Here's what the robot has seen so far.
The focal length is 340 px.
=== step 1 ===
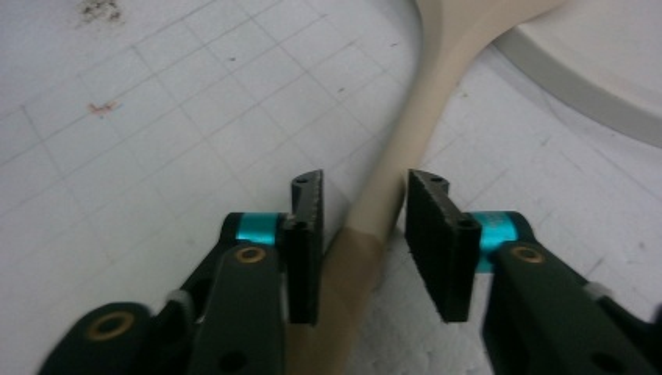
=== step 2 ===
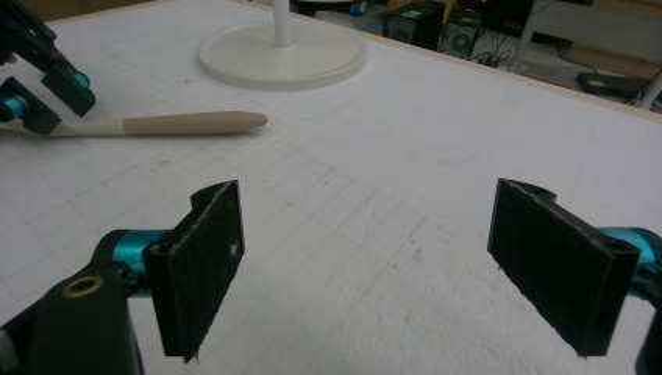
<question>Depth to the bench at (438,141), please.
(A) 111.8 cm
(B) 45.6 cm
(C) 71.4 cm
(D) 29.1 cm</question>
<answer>D</answer>
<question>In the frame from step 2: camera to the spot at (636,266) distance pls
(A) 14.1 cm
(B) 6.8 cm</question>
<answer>B</answer>
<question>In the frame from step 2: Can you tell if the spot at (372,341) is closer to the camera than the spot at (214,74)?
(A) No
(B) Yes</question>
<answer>B</answer>
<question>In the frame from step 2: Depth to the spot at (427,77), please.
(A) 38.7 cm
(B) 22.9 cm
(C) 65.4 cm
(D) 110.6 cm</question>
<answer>A</answer>
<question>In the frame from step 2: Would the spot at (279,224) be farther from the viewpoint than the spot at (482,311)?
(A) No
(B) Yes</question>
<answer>B</answer>
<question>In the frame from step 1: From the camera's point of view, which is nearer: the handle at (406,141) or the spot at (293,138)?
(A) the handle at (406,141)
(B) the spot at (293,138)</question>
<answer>A</answer>
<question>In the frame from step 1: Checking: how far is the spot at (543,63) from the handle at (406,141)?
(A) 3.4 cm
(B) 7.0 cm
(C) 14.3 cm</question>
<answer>B</answer>
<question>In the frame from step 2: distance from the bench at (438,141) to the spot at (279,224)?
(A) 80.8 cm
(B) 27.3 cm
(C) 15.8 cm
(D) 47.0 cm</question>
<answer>C</answer>
